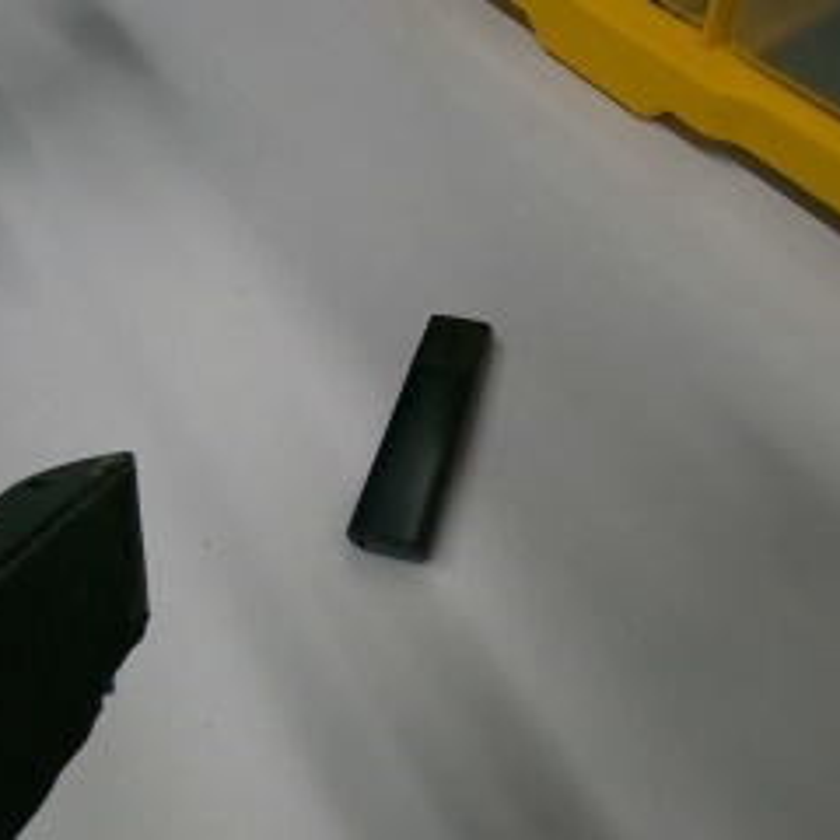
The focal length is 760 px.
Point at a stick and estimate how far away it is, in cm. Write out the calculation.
Location: (425, 435)
Edges: (389, 424), (462, 448)
Size in pixels = sqrt((462 - 389)^2 + (448 - 424)^2) = 77 px
Actual size ≈ 1.7 cm
Depth = focal length * actual size / size in pixels = 760 * 1.7 / 77 = 16.8 cm
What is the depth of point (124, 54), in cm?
28.1
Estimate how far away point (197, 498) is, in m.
0.177
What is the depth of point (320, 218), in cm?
22.3
